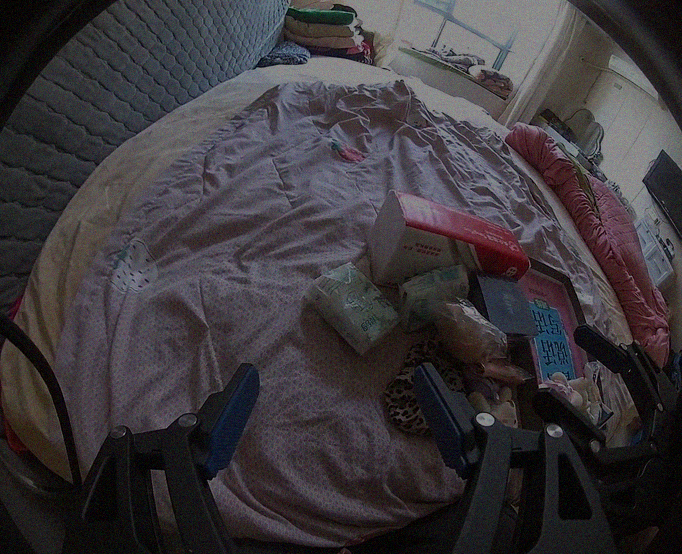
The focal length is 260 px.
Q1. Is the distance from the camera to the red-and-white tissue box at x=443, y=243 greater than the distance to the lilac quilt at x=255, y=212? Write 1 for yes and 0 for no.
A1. 0

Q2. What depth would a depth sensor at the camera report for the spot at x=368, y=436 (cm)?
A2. about 18.8 cm

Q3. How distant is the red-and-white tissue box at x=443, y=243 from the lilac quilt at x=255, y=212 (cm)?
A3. about 20.7 cm

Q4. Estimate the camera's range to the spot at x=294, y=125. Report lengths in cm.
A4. about 41.3 cm

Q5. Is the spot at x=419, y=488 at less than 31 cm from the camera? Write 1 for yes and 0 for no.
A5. 1

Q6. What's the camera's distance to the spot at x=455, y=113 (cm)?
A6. about 84.6 cm

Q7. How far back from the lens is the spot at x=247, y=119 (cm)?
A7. about 39.1 cm

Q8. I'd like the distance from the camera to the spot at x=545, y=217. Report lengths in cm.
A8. about 53.1 cm

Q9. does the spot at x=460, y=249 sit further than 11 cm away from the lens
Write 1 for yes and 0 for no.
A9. 1

